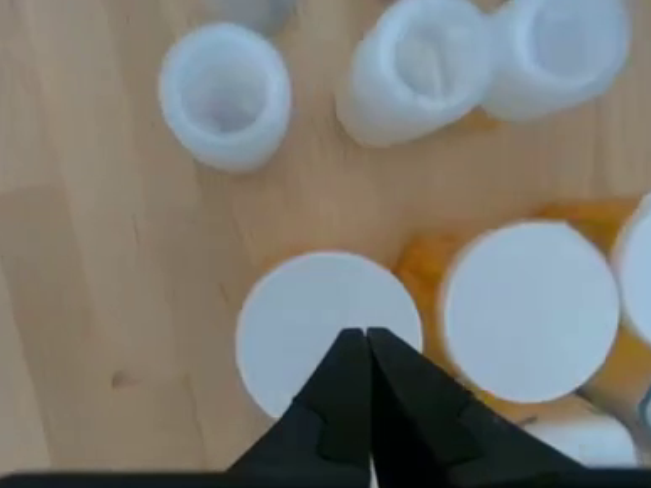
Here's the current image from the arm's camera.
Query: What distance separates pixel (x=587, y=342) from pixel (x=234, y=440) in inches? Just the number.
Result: 10.2
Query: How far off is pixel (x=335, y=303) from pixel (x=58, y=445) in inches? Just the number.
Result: 11.4
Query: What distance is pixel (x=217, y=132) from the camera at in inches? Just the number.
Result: 5.2
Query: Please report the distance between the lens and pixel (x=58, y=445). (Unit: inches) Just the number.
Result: 13.0
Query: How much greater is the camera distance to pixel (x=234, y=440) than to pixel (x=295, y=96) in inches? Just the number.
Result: 6.1
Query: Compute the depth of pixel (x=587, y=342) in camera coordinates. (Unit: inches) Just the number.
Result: 5.3
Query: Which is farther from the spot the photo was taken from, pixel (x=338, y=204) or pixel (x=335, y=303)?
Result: pixel (x=338, y=204)
